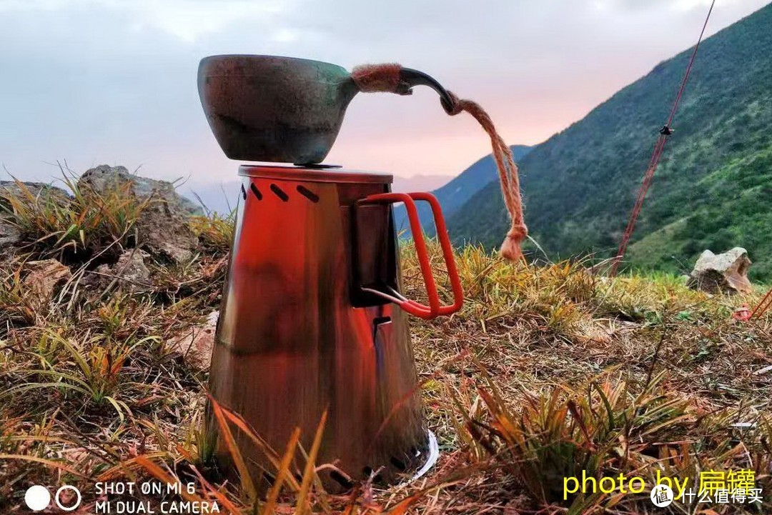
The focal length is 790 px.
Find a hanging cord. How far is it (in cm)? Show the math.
Position in the image: (498, 145)
Endpoints: (385, 65), (527, 234)
Apparent span = sqrt((527 - 385)**2 + (234 - 65)**2) = 221 px
True span ~ 14.0 cm
Depth = focal length * true span / apparent span = 790 * 14.0 / 221 = 50.0 cm
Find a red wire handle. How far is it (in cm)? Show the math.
Position in the image: (424, 256)
Endpoints: (408, 194), (437, 316)
Apparent span = sqrt((437 - 408)**2 + (316 - 194)**2) = 125 px
True span ~ 6.9 cm
Depth = focal length * true span / apparent span = 790 * 6.9 / 125 = 43.6 cm
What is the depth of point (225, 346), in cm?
46.5
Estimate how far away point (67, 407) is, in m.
0.58
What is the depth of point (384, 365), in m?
0.47
